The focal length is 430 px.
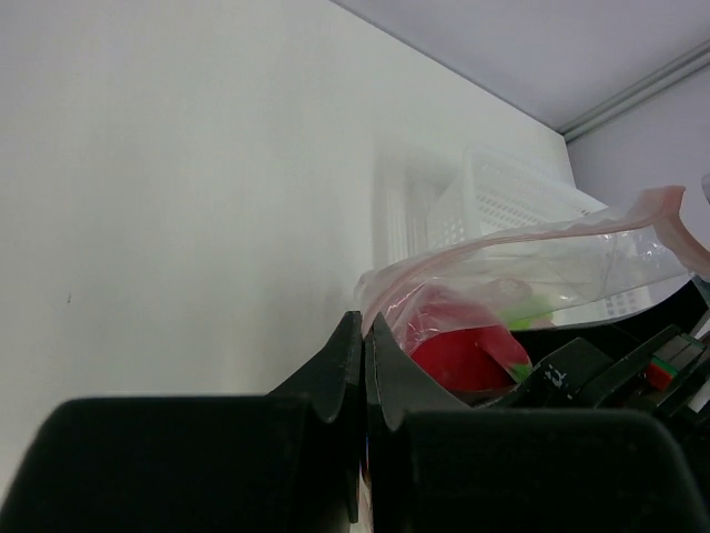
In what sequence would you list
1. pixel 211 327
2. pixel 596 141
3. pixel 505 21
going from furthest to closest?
pixel 596 141, pixel 505 21, pixel 211 327

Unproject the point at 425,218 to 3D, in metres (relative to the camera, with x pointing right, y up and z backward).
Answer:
(0.079, 0.060, -0.530)

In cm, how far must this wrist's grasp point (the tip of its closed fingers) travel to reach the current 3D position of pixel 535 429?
11.7

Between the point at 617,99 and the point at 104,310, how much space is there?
87.3 cm

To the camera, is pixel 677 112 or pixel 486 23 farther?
pixel 677 112

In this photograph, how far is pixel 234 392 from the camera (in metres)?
0.335

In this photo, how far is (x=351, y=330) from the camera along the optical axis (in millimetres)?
122

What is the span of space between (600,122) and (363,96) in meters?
0.532

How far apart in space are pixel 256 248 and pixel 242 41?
0.770 ft

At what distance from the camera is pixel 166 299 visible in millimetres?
328

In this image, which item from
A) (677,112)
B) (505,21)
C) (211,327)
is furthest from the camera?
(677,112)

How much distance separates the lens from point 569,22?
63.7cm

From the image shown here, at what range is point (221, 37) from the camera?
44.0cm

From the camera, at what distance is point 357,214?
0.468 meters

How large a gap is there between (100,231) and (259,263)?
4.87 inches

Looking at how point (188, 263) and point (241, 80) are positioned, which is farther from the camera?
point (241, 80)

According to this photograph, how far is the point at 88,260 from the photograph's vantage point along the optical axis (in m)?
0.306

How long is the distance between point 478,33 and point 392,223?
0.371 meters

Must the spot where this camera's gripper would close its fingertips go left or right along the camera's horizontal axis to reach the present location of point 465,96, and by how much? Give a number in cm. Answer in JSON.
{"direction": "right", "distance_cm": 16.5}

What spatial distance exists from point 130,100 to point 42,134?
76mm

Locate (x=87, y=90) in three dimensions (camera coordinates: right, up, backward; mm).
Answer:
(-220, 142, -344)

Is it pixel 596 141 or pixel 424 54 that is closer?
pixel 424 54

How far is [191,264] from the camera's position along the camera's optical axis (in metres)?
0.347

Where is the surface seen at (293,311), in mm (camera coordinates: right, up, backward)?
(-60, -39, -387)

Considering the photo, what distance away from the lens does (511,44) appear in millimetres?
671

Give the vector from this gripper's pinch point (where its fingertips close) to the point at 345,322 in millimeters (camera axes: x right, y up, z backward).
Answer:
(-6, 2, 18)

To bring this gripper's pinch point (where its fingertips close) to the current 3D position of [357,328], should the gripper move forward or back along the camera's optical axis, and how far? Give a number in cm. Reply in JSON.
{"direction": "back", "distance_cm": 2.4}
